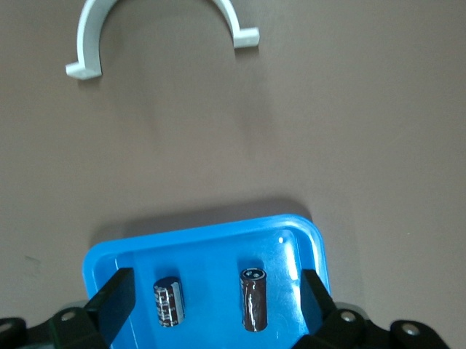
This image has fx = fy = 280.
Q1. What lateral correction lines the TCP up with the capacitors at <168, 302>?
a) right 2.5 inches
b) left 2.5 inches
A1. b

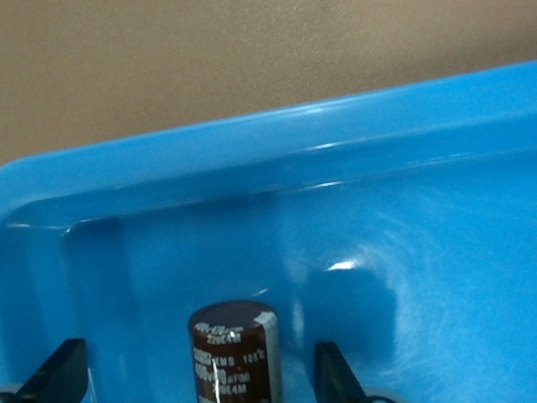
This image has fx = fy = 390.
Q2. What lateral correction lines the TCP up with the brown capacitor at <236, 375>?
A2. right 0.5 inches

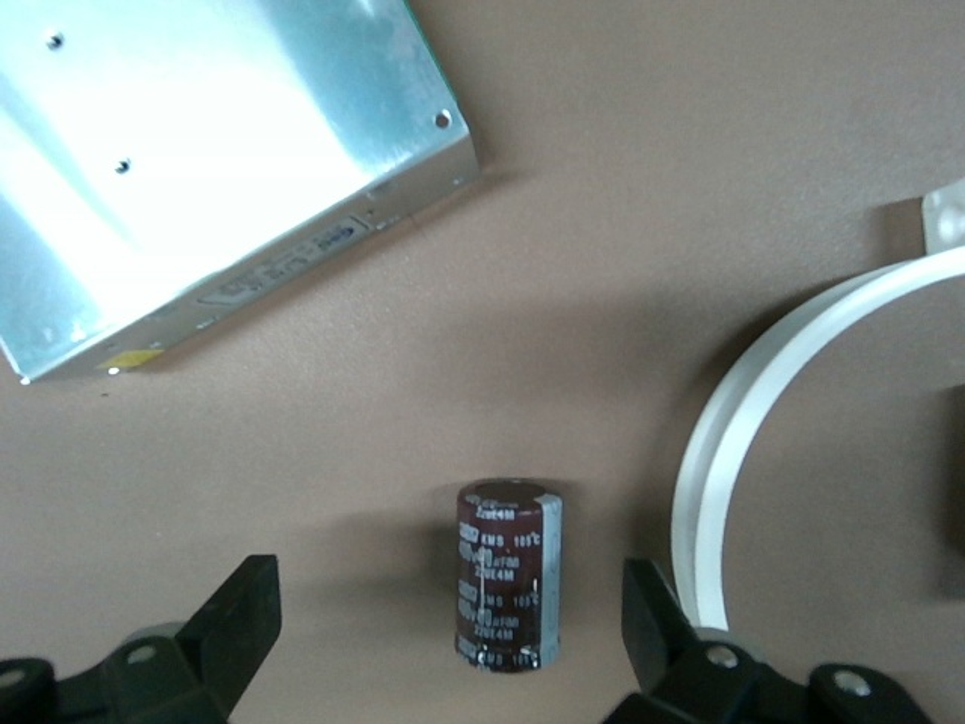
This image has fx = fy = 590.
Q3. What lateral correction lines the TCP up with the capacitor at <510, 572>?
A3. right 0.6 inches

